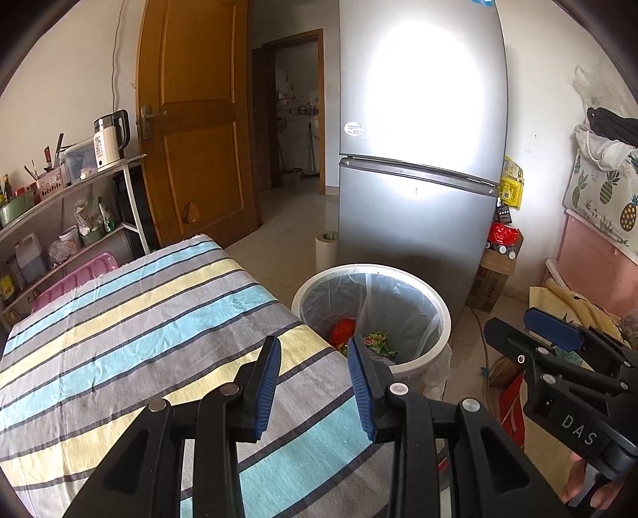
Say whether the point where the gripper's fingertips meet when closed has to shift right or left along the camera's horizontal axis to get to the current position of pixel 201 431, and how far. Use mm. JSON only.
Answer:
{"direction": "left", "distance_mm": 32}

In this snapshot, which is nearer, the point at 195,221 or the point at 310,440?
the point at 310,440

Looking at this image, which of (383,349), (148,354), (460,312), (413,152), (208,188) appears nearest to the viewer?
(148,354)

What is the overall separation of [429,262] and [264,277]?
837 mm

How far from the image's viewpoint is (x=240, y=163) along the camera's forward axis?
4.670 ft

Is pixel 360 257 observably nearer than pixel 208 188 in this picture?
Yes

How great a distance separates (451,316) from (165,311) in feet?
2.658

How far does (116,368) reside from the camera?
0.660 ft

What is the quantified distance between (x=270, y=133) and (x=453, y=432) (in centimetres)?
315.4

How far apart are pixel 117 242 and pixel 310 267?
113.7 centimetres

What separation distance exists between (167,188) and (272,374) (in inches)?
51.69

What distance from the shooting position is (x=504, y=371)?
0.600 meters

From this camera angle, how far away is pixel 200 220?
51.32 inches

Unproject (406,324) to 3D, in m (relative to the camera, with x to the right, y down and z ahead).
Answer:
(0.167, 0.086, 0.433)

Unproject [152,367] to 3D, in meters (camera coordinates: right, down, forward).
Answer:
(-0.180, 0.098, 0.211)

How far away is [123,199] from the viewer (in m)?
0.966

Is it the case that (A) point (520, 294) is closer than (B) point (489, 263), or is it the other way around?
(B) point (489, 263)

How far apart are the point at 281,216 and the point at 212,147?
3.025 ft

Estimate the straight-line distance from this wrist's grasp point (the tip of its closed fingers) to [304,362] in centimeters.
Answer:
10.9

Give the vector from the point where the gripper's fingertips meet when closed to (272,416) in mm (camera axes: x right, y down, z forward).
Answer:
(-36, 80, 48)

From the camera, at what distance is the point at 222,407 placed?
65 mm

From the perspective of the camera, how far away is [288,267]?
1.342m

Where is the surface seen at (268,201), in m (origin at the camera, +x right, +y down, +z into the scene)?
(-0.504, -0.791, 2.407)

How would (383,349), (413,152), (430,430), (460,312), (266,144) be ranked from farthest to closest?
(266,144), (460,312), (413,152), (383,349), (430,430)

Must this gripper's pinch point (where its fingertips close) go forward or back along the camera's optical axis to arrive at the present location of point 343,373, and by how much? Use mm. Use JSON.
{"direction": "forward", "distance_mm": 86}

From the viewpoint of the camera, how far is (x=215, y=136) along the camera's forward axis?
3.849 feet

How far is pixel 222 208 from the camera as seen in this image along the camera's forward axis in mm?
1425
